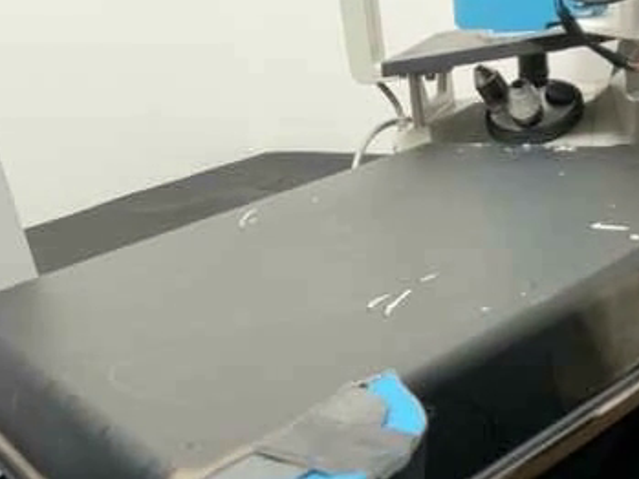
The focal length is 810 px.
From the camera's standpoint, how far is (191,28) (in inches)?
48.75

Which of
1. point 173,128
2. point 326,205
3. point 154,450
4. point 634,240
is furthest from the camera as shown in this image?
point 173,128

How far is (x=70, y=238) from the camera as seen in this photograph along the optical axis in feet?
3.295

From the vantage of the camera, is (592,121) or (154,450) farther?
(592,121)

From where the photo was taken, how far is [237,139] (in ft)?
4.300

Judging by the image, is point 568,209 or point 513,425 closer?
point 513,425

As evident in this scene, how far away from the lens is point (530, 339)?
0.291 meters

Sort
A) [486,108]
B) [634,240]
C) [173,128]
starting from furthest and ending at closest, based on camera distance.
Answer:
[173,128]
[486,108]
[634,240]

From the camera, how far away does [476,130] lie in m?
0.672

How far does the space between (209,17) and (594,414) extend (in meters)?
1.063

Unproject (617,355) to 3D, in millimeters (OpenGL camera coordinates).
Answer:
(114, -45, -320)

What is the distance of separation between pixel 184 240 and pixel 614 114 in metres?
0.346

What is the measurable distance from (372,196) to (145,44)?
2.649ft

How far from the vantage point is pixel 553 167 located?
466mm

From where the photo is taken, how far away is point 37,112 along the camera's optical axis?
1103 millimetres

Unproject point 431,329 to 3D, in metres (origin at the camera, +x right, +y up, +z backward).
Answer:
(0.040, -0.032, -0.291)

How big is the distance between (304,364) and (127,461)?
0.069 m

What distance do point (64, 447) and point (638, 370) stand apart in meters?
0.221

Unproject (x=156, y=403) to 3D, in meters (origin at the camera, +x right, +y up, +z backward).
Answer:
(-0.056, -0.056, -0.272)

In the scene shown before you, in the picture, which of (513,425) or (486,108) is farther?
(486,108)

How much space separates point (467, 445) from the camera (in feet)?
0.896

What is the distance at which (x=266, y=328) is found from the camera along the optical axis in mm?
319

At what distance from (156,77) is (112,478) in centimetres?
101.9
